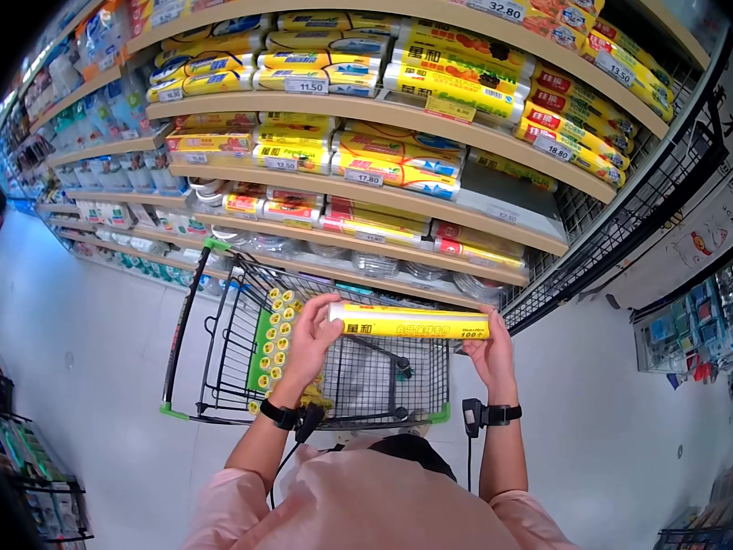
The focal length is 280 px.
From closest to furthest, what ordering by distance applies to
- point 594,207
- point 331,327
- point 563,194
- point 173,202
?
1. point 331,327
2. point 594,207
3. point 563,194
4. point 173,202

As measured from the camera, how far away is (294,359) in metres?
0.41

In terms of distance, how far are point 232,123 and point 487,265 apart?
2.862 feet

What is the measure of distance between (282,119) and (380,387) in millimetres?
1003

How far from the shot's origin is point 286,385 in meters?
0.40

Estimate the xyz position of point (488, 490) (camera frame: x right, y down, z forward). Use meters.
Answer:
(0.191, 0.353, 0.332)

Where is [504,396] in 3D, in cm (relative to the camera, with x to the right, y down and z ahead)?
(22.9, 20.5, 40.5)

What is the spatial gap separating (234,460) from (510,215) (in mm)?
763

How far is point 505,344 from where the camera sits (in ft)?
1.41

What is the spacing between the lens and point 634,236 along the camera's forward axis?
0.52 meters

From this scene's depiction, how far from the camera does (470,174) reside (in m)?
0.82

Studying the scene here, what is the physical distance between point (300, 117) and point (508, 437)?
78.5 cm

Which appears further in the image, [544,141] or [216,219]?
[216,219]

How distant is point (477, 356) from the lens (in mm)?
486

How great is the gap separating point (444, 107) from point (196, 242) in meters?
1.20

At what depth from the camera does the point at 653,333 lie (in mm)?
1302

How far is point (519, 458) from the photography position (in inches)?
13.52

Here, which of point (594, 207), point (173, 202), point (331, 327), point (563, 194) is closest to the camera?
point (331, 327)

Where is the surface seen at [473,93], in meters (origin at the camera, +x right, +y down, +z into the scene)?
(0.179, -0.324, 0.399)

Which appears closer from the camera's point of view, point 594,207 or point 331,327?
point 331,327

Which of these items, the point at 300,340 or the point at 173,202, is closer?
the point at 300,340

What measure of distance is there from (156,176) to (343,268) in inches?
32.36

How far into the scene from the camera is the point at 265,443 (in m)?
0.35
